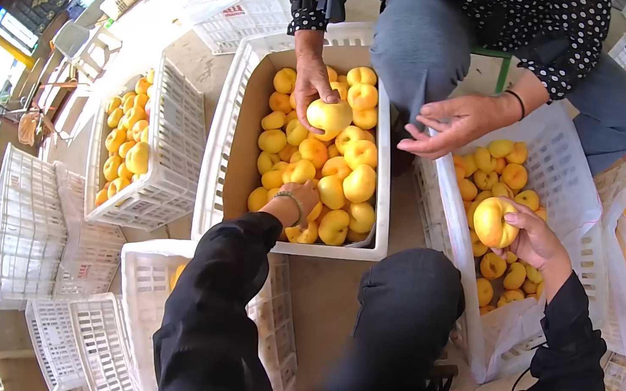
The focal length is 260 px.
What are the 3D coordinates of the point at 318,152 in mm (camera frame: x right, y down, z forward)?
(12, -102, 616)

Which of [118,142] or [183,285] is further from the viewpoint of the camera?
[118,142]

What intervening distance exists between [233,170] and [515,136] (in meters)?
0.696

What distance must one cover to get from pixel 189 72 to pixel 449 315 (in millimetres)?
1278

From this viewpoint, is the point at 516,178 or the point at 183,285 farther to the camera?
the point at 516,178

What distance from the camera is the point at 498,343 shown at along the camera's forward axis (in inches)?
11.78

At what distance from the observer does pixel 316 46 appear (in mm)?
422

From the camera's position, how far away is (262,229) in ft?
1.105

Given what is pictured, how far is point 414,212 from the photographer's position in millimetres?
643

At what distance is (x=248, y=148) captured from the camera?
0.623 m

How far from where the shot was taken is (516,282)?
0.473 m

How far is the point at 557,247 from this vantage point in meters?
0.222

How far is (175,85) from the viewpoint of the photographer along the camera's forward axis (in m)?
0.737

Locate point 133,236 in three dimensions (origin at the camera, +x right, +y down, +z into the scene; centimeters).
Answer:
(-71.7, 13.7, 85.2)

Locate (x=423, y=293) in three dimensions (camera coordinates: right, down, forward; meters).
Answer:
(0.122, 0.108, 0.257)

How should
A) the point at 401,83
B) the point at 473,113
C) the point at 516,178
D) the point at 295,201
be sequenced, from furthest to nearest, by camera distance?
the point at 516,178, the point at 295,201, the point at 401,83, the point at 473,113

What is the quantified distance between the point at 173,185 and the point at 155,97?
257 millimetres

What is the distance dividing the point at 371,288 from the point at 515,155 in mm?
545

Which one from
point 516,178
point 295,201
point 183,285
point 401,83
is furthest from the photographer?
point 516,178

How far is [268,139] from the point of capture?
64.1 cm

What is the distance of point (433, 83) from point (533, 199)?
17.95 inches

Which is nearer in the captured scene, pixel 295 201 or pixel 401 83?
pixel 401 83

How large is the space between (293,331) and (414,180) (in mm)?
533
